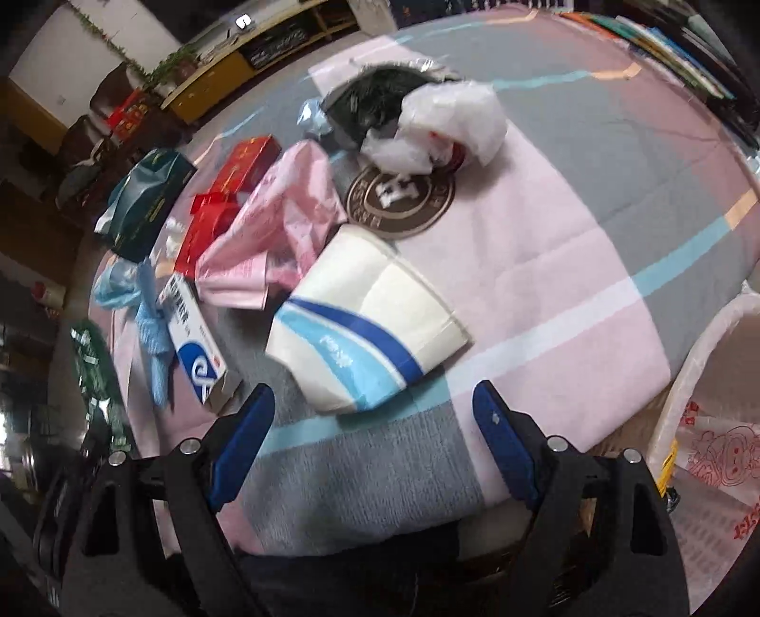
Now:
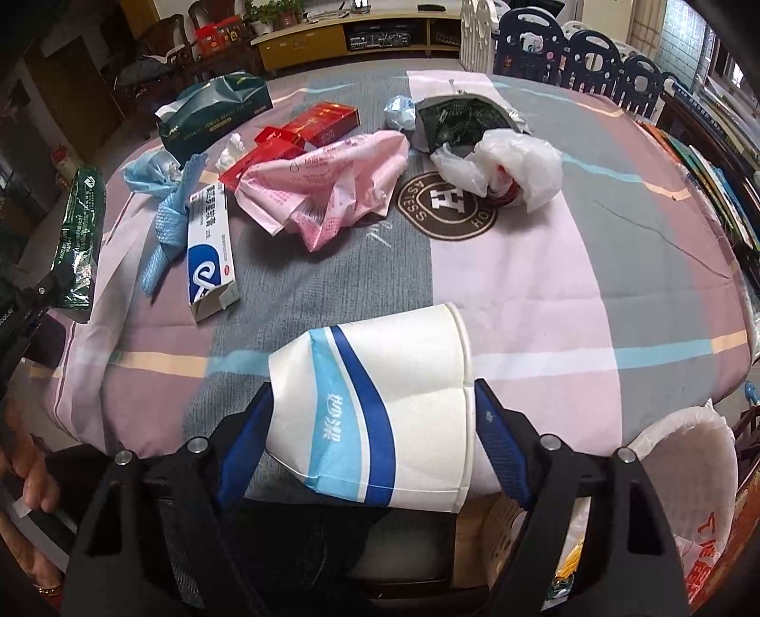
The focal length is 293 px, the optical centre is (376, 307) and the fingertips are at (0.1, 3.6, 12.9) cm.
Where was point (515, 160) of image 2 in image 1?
[445, 119]
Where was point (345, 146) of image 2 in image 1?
[266, 186]
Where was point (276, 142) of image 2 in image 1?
[208, 209]
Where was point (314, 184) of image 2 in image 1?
[264, 236]
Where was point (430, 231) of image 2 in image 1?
[391, 232]
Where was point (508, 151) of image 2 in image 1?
[432, 112]
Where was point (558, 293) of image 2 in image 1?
[551, 240]
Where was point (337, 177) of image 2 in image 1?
[281, 215]
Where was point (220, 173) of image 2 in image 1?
[173, 262]
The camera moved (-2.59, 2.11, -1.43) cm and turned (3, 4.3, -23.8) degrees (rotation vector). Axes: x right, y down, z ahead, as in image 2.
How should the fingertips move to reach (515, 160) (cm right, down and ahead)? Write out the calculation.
In image 1: (445, 119)
Lens distortion: too large to triangulate
Depth by eye ≈ 16.1 cm
Right of the camera ≈ 9.3 cm
Down from the camera ≈ -9.8 cm
Offset = (right, down, depth) - fingertips = (9.3, -9.8, 16.1) - (0.1, 3.6, 12.9) = (9.2, -13.4, 3.2) cm
Is that point where the fingertips would close? no
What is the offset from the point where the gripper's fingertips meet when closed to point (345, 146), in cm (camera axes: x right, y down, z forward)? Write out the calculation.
In image 1: (266, 186)
Lens distortion: significant, but it mostly cancels in the depth
Corrected for the turn = (266, 186) rotated by (-3, -4.3, 23.8) degrees = (300, 162)
Disparity in x = 300 - 345 = -45 px
Pixels from centre = 300 - 376 = -76 px
Depth = (focal length × move right - pixels from centre × move ahead) / disparity = (293 × (-2.59) - (-76) × (-1.43)) / (-45) = (-758.87 - 108.68) / (-45) = -867.55 / (-45) = 19.3 cm
Right of the camera ≈ -2.3 cm
Down from the camera ≈ -12.0 cm
Offset = (right, down, depth) - fingertips = (-2.3, -12.0, 19.3) - (0.1, 3.6, 12.9) = (-2.4, -15.6, 6.4) cm
Is that point where the fingertips would close? no
